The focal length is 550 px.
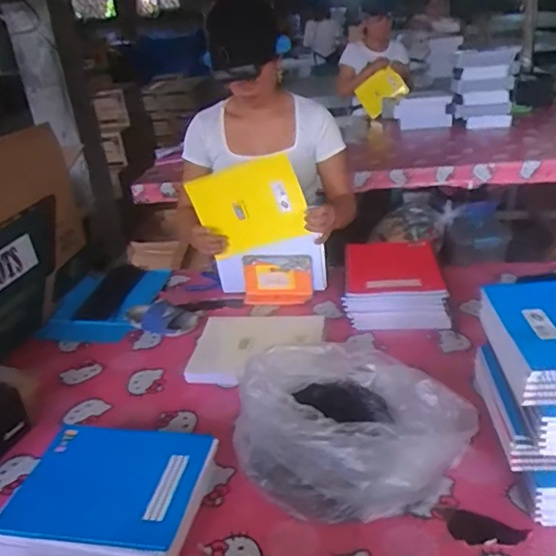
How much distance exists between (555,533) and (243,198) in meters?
0.925

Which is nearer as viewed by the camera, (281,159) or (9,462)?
(9,462)

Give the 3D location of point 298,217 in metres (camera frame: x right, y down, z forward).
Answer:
(0.052, -0.152, 1.382)

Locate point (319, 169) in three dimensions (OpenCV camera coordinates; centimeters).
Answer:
(11.9, -31.3, 158.8)

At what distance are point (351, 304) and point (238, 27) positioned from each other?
0.739 m

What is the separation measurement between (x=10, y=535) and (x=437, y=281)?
0.925 metres

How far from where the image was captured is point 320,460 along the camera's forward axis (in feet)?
2.476

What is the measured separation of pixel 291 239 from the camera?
133.1cm

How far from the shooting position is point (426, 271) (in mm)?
1237

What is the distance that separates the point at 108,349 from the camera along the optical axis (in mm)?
1238

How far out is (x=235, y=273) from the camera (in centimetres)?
141.8

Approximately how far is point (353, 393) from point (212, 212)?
0.652 meters

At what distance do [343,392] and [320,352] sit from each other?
0.085 meters

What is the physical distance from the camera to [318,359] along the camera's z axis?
0.904 m

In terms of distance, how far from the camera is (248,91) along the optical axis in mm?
1398

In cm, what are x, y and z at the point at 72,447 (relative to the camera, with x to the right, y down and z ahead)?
(-32.2, 26.5, 85.9)

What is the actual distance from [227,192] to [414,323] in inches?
20.93

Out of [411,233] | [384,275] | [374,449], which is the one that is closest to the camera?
[374,449]

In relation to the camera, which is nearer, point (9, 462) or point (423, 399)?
point (423, 399)

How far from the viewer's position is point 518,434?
705 mm

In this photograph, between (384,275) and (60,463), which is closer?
(60,463)

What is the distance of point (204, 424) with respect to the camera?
0.940 m

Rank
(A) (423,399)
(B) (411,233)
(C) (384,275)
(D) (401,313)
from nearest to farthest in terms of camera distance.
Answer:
(A) (423,399) < (D) (401,313) < (C) (384,275) < (B) (411,233)
